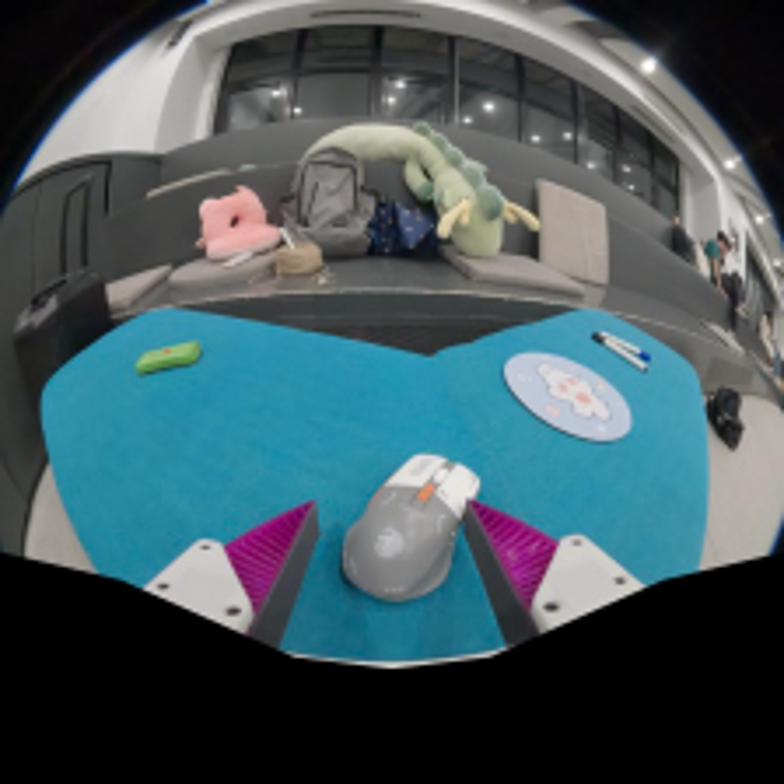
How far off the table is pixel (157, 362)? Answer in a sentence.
It's 1.8 centimetres up.
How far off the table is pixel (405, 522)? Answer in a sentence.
Its height is 3.3 centimetres.
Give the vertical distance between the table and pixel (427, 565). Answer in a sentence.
It's 2.2 centimetres up.
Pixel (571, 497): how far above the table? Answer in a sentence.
It's 0.0 centimetres up.
